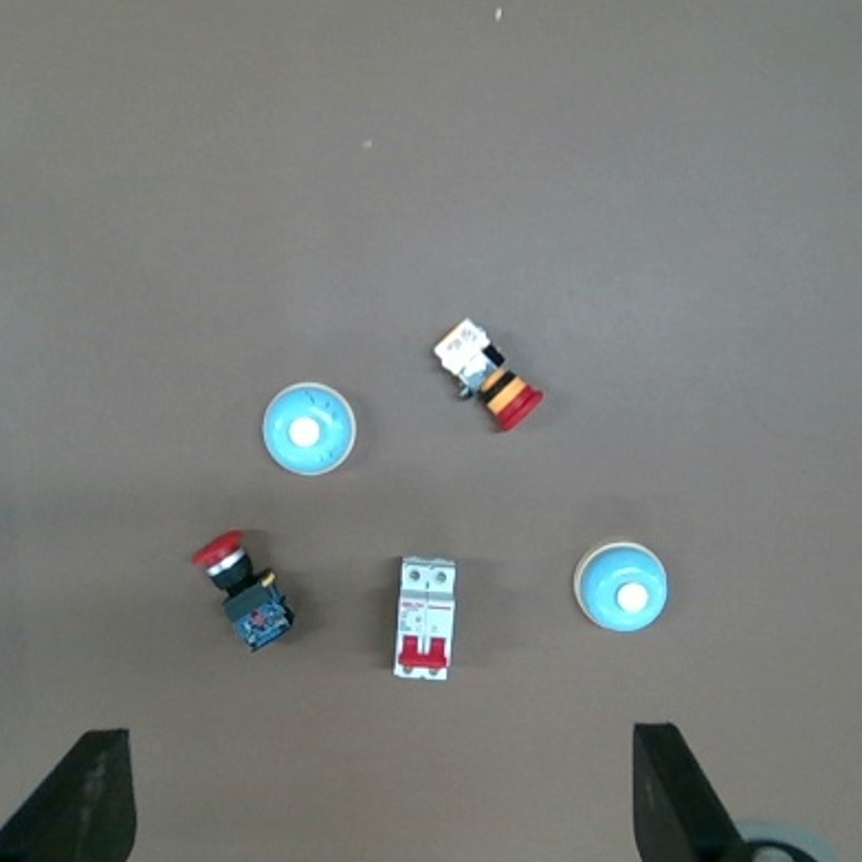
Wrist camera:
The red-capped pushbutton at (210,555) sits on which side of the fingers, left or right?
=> left
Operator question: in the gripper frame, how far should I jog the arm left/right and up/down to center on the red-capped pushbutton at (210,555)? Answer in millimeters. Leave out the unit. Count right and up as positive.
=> -139, -70
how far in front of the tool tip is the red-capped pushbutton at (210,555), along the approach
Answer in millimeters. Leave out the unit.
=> 405
